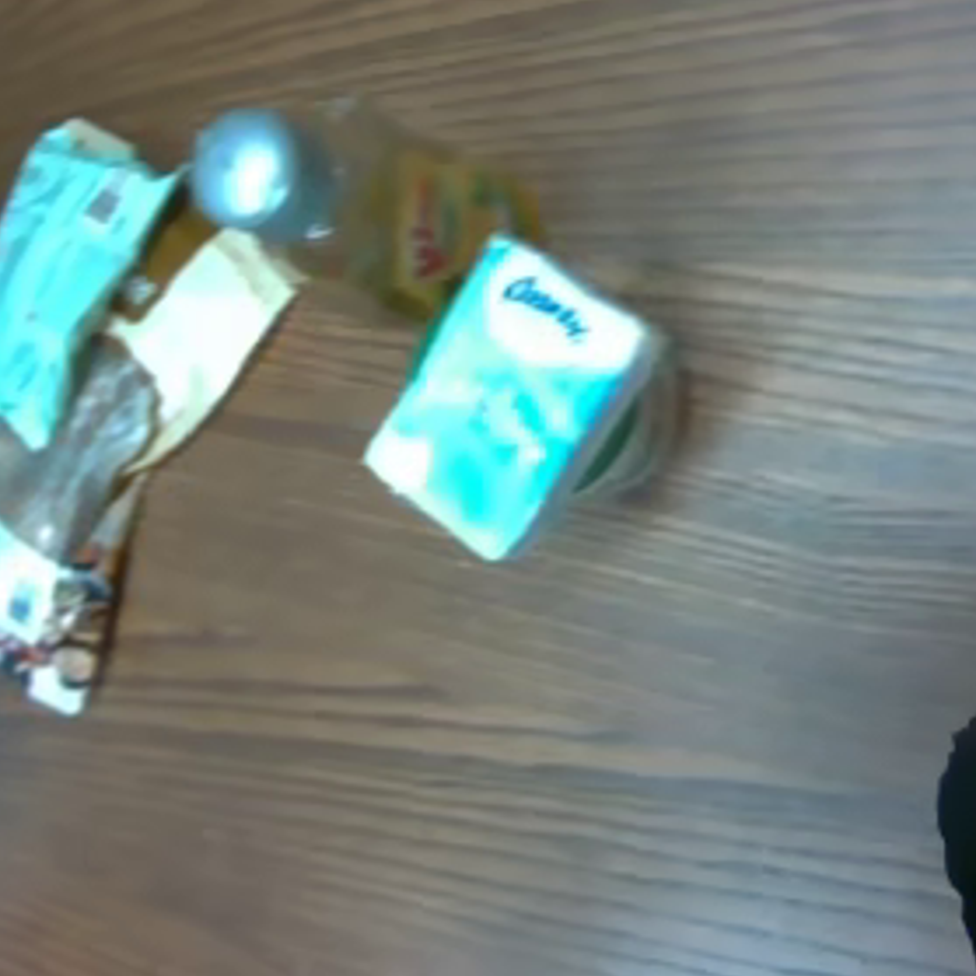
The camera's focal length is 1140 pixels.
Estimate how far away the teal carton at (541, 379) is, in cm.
30.5
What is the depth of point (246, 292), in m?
0.463
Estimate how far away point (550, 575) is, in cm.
40.6
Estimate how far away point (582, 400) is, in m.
0.293
